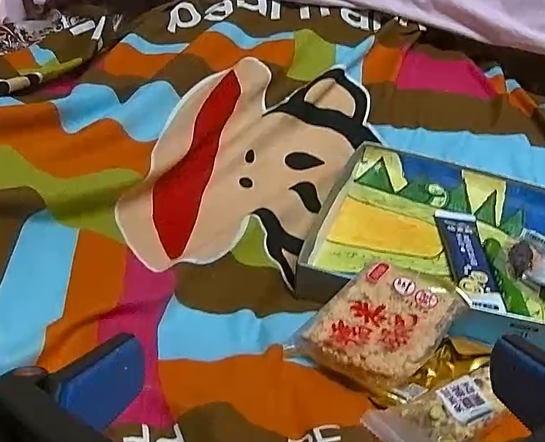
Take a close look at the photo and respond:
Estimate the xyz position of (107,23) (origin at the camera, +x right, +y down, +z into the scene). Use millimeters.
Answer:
(-243, -282, 723)

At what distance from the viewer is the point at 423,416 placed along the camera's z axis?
27.5 centimetres

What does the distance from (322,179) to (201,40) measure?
23.8cm

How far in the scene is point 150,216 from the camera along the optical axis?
0.458 m

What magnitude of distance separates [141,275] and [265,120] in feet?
0.857

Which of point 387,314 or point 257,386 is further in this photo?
point 387,314

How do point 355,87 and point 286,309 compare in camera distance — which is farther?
point 355,87

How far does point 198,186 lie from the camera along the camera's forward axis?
50.6 cm

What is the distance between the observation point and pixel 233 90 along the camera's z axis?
0.586m

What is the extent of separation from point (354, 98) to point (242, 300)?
359 millimetres

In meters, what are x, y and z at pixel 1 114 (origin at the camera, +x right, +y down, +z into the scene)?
(-0.235, -0.090, 0.420)

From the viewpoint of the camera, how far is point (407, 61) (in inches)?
28.02

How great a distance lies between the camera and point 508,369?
0.118 m

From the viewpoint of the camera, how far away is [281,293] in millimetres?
432

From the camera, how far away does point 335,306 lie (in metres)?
0.360

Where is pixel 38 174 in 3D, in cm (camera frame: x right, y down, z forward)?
(-18.4, -3.6, 39.8)

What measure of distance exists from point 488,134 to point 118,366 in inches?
25.11

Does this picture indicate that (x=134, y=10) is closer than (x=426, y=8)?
No

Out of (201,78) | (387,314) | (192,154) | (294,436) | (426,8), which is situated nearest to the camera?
(294,436)

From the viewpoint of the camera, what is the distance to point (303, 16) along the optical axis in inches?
29.07

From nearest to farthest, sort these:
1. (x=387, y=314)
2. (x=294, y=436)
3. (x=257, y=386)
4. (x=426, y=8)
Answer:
(x=294, y=436) < (x=257, y=386) < (x=387, y=314) < (x=426, y=8)

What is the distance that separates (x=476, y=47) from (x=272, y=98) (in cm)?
37.4

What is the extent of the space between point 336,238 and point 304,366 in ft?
0.632
